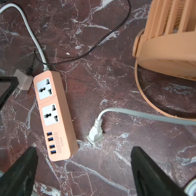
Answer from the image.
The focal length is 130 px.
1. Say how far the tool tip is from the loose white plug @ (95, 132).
Approximately 5.0 in.
